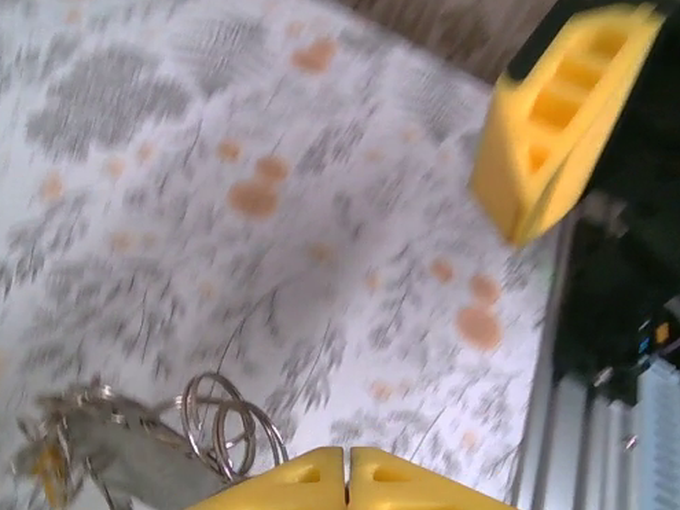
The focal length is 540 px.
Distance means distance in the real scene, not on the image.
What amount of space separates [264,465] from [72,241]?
193 mm

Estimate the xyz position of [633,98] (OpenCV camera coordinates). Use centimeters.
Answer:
(8.9, -4.7, 16.3)

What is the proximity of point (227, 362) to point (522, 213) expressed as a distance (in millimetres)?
253

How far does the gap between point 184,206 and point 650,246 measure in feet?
1.117

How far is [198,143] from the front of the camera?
0.444 m

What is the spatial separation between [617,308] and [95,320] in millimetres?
391

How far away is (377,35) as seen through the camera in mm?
652

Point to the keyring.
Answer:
(223,421)

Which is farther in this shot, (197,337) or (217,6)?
(217,6)

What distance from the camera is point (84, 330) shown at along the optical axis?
0.316m

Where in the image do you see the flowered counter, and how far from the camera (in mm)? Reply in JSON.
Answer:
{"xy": [168, 153], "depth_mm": 427}

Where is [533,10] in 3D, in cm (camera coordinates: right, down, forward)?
(22.7, -28.6, 63.6)

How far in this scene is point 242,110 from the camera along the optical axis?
19.15 inches

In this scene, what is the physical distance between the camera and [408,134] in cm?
54.7

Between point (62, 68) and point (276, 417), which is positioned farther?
point (62, 68)

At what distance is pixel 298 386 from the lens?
337 mm

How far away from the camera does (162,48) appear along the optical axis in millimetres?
507

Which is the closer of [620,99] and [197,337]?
[620,99]

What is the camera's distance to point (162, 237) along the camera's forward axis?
37.5cm
